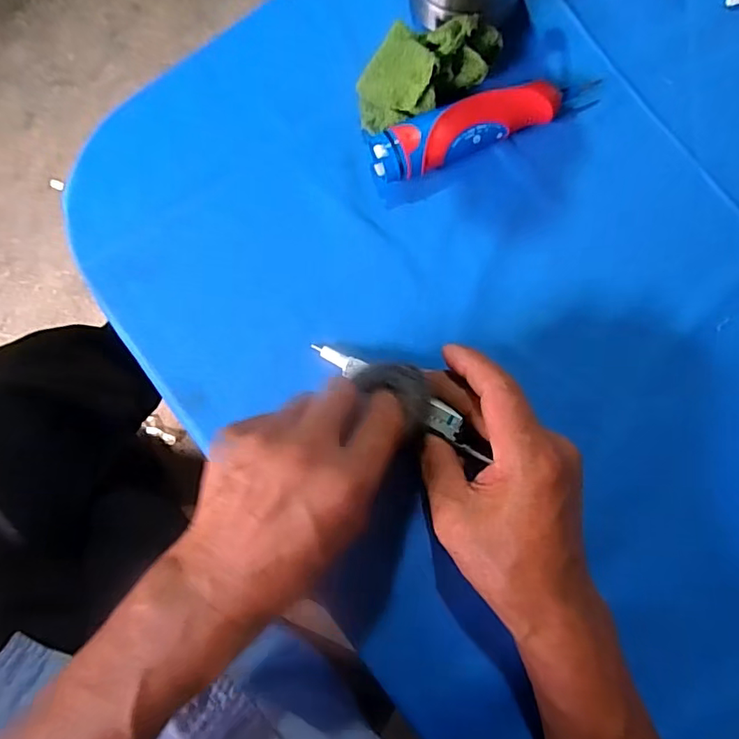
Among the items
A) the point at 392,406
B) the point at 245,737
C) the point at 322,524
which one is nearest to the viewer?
the point at 322,524

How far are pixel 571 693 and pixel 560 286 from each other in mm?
238

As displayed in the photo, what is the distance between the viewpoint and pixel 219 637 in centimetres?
23.9

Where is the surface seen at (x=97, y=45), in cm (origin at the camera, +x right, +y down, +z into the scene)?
(-56.8, -67.2, 115.7)

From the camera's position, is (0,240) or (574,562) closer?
(574,562)

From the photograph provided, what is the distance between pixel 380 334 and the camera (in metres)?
0.354

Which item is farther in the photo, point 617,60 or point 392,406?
point 617,60

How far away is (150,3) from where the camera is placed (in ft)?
3.897

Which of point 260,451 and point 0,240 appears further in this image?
point 0,240

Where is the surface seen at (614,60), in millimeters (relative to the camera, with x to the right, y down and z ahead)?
(170, -212, 383)

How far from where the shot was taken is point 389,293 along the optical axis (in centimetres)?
35.9

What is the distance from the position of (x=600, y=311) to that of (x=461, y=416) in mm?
127

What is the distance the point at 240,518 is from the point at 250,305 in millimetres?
163

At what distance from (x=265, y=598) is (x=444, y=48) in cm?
34.9

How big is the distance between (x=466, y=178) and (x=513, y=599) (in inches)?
10.46

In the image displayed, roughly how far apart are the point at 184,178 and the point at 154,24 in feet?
3.412

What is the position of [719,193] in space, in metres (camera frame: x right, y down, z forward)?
(0.236, -0.117, 0.367)

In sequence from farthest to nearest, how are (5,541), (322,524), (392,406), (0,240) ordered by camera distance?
1. (0,240)
2. (5,541)
3. (392,406)
4. (322,524)

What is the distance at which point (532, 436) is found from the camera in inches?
10.18

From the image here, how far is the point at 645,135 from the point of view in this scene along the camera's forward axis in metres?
0.379

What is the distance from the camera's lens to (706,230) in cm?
36.2

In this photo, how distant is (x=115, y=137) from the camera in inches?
15.34

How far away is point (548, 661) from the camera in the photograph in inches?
10.01
